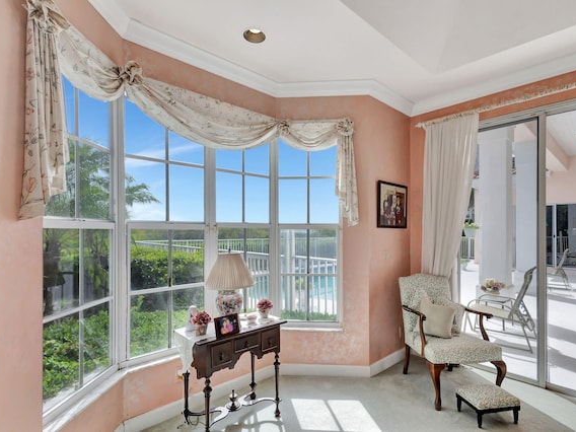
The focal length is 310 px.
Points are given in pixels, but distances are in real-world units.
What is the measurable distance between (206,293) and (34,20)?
1.98 meters

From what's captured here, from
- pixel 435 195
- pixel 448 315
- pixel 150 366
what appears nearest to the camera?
pixel 150 366

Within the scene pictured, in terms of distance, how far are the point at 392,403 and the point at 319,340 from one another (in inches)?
32.0

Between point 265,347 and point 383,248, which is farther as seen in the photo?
point 383,248

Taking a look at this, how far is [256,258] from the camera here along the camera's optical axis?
299 centimetres

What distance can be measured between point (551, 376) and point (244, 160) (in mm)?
3374

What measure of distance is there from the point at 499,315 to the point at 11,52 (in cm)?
404

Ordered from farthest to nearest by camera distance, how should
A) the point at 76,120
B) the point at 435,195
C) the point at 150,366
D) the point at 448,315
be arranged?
the point at 435,195 → the point at 448,315 → the point at 150,366 → the point at 76,120

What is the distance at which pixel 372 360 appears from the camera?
120 inches

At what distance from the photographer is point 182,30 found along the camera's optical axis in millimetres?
2230

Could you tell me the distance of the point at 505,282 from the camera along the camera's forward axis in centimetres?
300

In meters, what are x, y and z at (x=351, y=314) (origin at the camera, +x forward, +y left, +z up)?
(3.03, -0.63, -0.98)

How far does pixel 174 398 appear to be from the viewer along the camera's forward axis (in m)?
2.37

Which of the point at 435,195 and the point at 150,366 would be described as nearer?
the point at 150,366

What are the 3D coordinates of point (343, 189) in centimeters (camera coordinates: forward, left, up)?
(294, -53, 26)

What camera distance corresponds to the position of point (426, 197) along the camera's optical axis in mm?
3343

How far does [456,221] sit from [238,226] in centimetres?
219

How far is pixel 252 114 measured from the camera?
2826 mm

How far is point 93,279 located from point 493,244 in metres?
3.50

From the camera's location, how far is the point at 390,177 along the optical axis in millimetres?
3301

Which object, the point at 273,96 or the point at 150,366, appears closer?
the point at 150,366

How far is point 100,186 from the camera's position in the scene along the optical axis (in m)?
2.12

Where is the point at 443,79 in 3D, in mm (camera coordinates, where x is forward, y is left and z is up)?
(2891, -1485, 1298)
